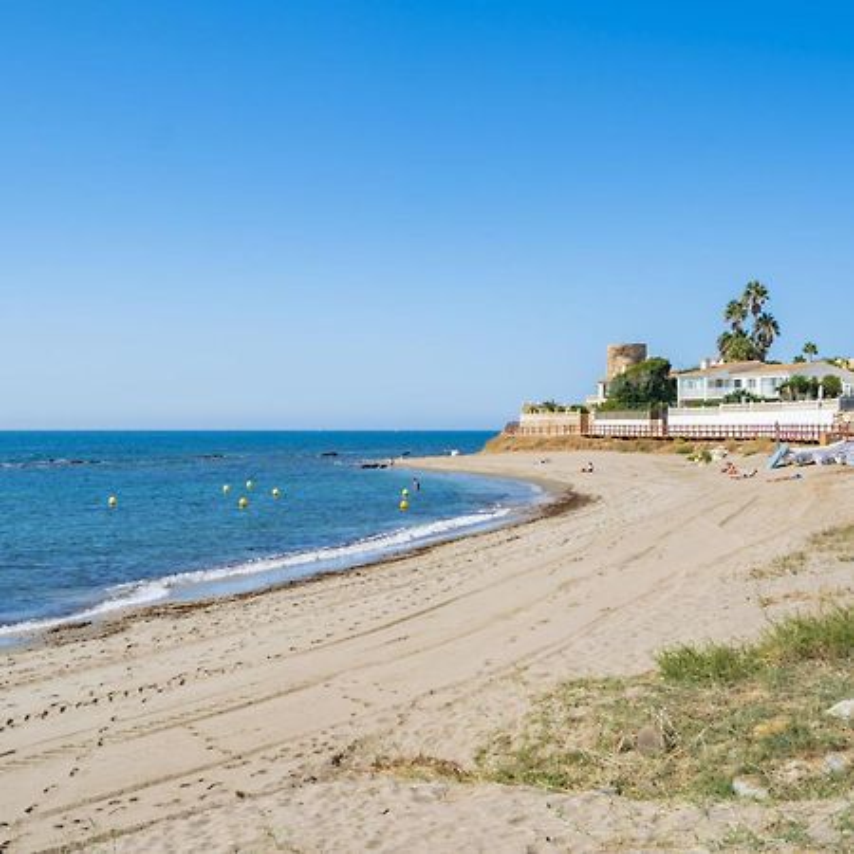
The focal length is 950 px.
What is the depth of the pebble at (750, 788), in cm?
725.8
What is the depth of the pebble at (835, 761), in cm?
740.6
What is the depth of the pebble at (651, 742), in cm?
849.2
